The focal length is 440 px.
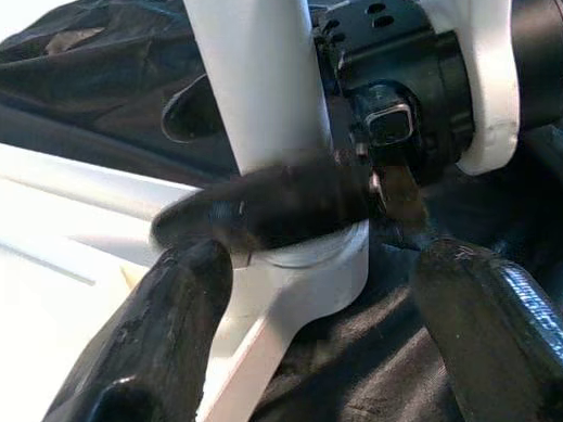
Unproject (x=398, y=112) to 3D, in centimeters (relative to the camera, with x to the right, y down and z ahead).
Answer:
(3.2, -2.7, 12.0)

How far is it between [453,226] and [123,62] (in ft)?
0.995

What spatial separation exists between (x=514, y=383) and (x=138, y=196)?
20.9 centimetres

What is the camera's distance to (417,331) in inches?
7.30

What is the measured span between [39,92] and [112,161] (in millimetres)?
131

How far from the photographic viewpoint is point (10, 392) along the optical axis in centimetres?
19.2

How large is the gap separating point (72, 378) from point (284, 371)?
13.6 centimetres

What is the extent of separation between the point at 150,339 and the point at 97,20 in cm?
56.2

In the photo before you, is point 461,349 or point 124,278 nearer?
point 461,349

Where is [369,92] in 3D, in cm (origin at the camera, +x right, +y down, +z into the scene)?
(2.5, -3.4, 12.6)

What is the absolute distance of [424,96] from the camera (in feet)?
0.406

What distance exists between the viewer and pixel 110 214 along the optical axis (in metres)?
0.247

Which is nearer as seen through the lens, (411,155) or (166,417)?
(166,417)

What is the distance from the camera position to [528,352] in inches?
2.36

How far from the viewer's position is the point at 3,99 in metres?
0.377

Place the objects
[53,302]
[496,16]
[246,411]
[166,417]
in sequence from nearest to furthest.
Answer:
[166,417] < [496,16] < [246,411] < [53,302]

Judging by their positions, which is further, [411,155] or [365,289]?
[365,289]

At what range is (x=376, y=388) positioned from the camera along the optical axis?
17.4cm

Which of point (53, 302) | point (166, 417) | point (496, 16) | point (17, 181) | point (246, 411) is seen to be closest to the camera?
point (166, 417)

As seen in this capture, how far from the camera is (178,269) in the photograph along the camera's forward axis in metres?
0.079

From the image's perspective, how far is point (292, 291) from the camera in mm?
177

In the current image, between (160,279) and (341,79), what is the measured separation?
8.2 centimetres

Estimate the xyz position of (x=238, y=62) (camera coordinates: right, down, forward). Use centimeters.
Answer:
(-1.4, -4.7, 14.0)
